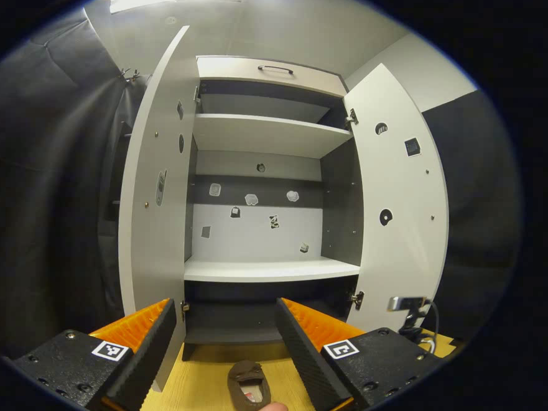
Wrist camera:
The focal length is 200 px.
Can you tell how far the surface at 129,86 is from the camera?

66.9 cm from the camera.

Can you tell how far the surface at 77,193 is from the camera?

41.5 cm from the camera.

Can you tell how far the surface at 213,265 is from the camera?

49.3 cm from the camera.

Can you tell how far the surface at 96,342 is from the camera?

4.0 cm from the camera.

Can you tell how far the surface at 382,170 is from the camera?

43.2 cm from the camera.

Can you tell how far the surface at 274,298 is from the camera?

65.2 cm from the camera.

